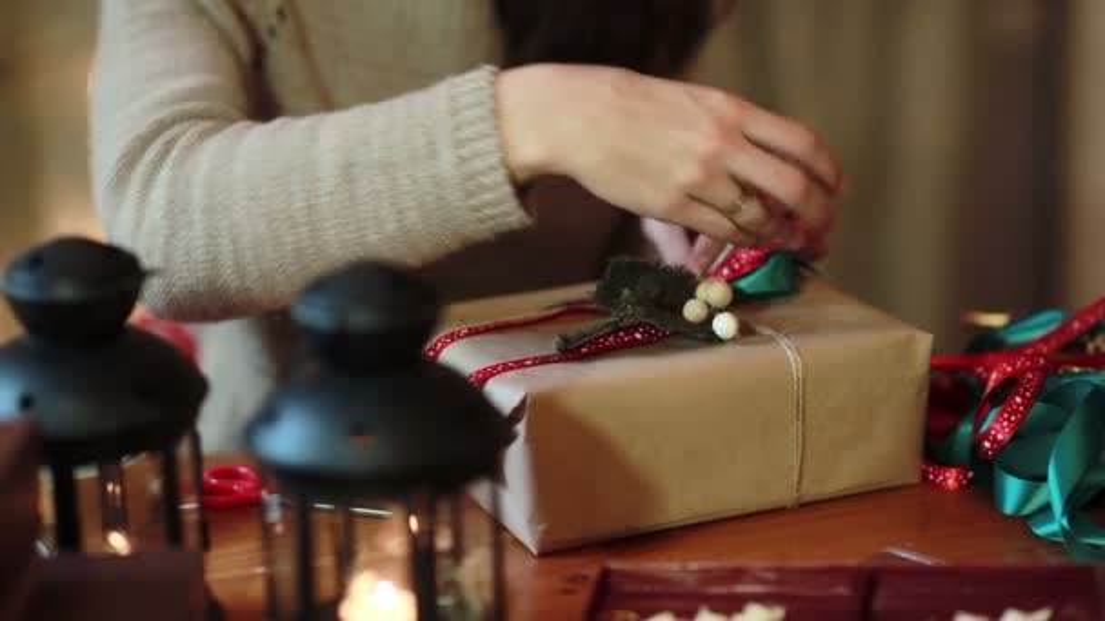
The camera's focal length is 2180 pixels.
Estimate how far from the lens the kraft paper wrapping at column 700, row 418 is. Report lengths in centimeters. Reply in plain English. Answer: Measured from the camera, the kraft paper wrapping at column 700, row 418 is 132.3 centimeters away.
